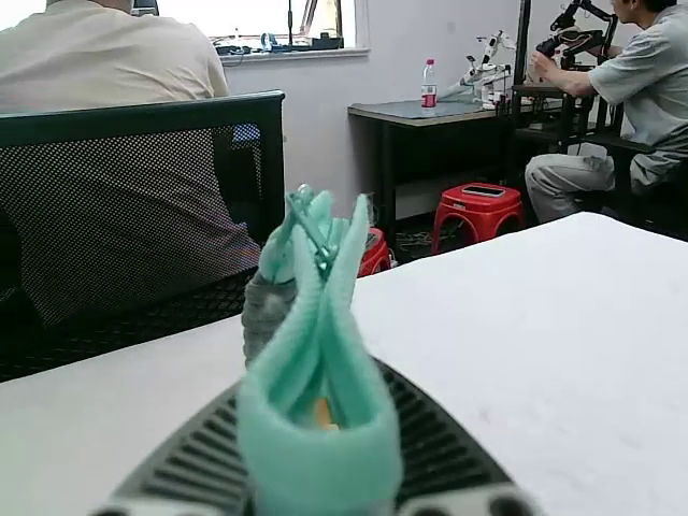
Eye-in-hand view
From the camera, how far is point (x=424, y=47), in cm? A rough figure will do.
Seen from the camera, point (x=424, y=47) lies at a depth of 249 centimetres.
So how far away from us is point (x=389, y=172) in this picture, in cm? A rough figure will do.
From where the picture was taken, point (x=389, y=172) is about 247 centimetres away.
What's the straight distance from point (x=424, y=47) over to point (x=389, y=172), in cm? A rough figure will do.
The segment joining point (x=424, y=47) and point (x=389, y=172) has a length of 67 centimetres.
